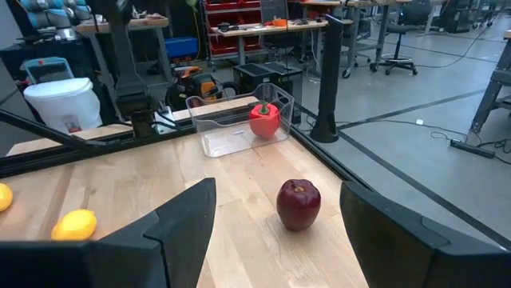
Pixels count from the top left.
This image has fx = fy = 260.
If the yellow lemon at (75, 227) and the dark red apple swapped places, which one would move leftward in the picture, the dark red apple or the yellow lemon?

the dark red apple

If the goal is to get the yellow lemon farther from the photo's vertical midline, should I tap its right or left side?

right

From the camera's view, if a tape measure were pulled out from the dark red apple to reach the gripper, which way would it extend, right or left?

left

